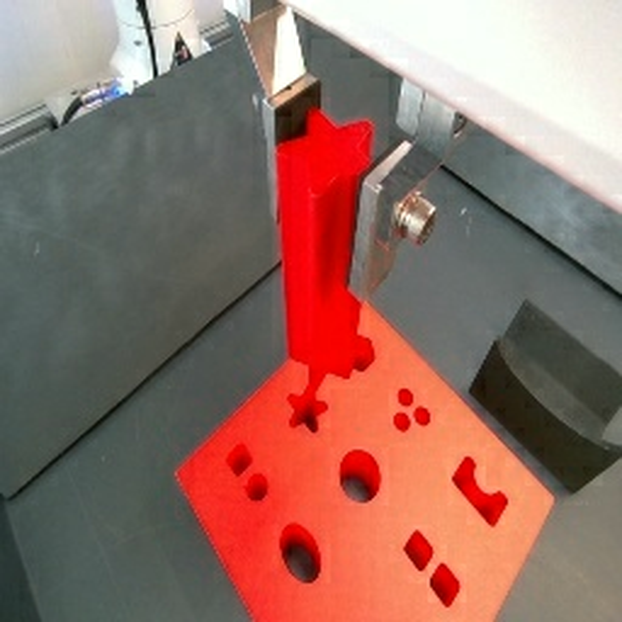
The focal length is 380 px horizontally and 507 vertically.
Need the camera-distance difference: the surface at column 256, row 312 minus the surface at column 278, row 120. 34.3 centimeters more distance.
camera to the surface at column 161, row 372 longer than camera to the flat red block at column 368, row 540? Write 1 for yes and 0 for no. 1
Estimate depth: the surface at column 164, row 402. Maybe 41.1 centimeters.
